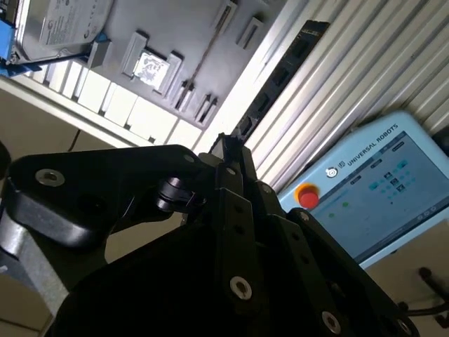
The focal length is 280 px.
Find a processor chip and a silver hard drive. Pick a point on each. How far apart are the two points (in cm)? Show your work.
Processor chip: pixel (151, 68), depth ≈ 34.7 cm
Silver hard drive: pixel (53, 28), depth ≈ 24.0 cm
Offset across the image ≈ 5.9 cm
Depth offset = 34.7 - 24.0 = 10.7 cm
Total distance = sqrt(offset across the image^2 + depth offset^2) = sqrt(5.9^2 + 10.7^2) = 12.2 cm
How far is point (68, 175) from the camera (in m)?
0.075
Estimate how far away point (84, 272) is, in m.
0.064
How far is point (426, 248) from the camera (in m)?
1.601
